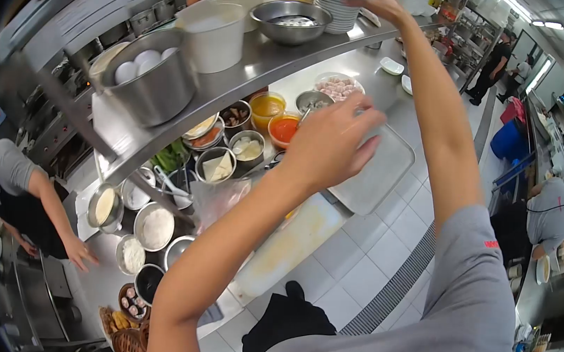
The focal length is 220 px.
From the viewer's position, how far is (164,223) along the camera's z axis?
63.9 cm

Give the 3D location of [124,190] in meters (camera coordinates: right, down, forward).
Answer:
(-0.568, 0.049, 0.624)

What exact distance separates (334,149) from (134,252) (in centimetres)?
68.9

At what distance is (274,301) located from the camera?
31.44 inches

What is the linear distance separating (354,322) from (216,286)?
4.606 feet

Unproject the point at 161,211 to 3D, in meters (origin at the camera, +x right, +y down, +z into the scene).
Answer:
(-0.408, 0.120, 0.638)

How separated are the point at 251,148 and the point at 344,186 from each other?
354 millimetres

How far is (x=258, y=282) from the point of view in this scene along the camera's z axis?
1.936ft

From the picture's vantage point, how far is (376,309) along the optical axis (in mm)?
1219

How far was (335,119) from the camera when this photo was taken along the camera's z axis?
0.726ft

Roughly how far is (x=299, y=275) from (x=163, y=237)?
1044mm

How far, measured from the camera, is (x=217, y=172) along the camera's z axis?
0.66m

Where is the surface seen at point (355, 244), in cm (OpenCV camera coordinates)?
(54.2, 50.9, 147.6)

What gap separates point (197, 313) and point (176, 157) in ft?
1.70

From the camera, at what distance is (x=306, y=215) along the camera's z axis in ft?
2.25

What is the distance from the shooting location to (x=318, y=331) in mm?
594

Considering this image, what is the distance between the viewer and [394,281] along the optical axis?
50.94 inches
